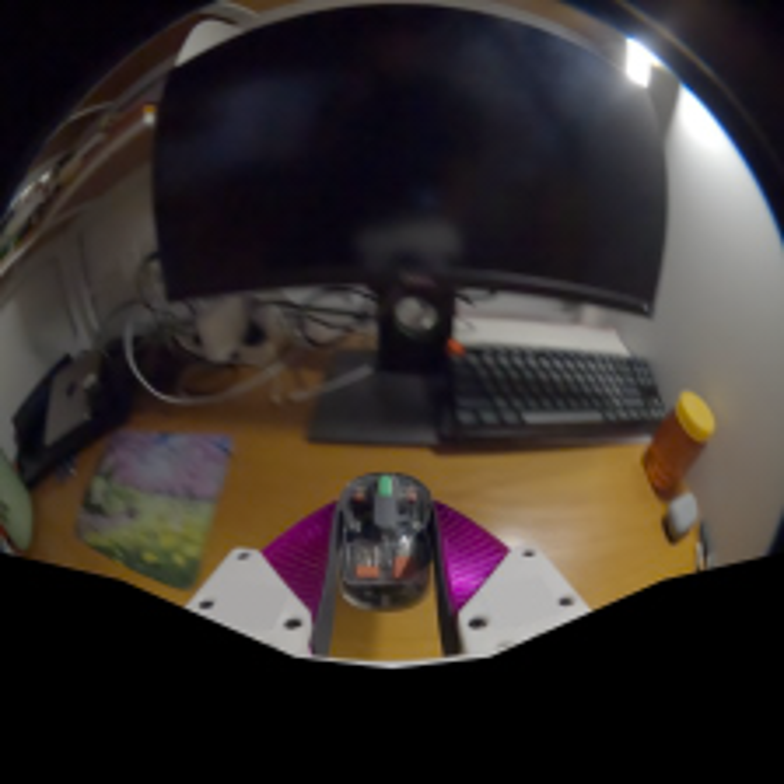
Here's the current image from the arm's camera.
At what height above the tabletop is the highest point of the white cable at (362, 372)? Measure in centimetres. 1.6 cm.
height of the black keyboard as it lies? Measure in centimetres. 7.2 cm.
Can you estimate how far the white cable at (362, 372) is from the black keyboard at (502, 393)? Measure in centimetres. 19.8 cm.
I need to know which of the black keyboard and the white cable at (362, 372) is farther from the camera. The white cable.
